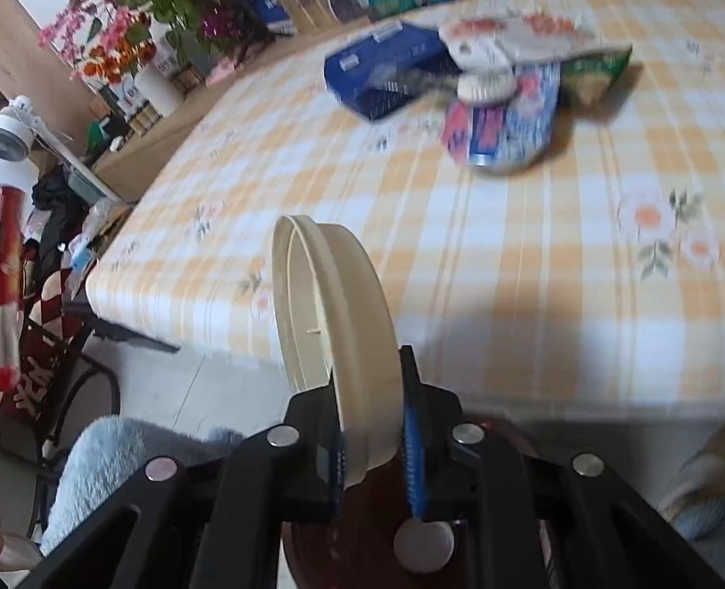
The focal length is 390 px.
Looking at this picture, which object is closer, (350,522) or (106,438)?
(106,438)

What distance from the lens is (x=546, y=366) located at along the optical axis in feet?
0.602

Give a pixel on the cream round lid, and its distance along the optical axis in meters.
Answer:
(332, 327), 0.085 meters

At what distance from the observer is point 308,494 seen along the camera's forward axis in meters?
0.066

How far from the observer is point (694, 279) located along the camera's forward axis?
0.153m

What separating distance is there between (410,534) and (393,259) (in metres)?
0.422

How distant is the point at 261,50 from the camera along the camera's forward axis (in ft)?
3.209

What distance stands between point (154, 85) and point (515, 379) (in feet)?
4.468

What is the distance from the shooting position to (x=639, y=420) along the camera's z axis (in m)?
0.161

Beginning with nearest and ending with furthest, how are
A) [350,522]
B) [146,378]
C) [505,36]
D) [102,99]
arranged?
[505,36], [350,522], [146,378], [102,99]

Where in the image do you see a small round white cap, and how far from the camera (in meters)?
(422, 544), 0.459 meters

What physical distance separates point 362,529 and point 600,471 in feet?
1.558

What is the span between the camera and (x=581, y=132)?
0.238 meters

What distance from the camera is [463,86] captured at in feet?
0.853

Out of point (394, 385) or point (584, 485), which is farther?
point (394, 385)

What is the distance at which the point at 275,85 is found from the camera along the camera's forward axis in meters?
0.597

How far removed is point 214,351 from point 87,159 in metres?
1.767

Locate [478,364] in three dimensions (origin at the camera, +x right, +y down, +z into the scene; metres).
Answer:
(0.062, 0.038, 0.202)

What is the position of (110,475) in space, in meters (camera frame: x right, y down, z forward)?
(-0.229, 0.170, 0.277)

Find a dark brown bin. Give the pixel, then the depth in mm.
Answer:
(371, 576), 394 mm
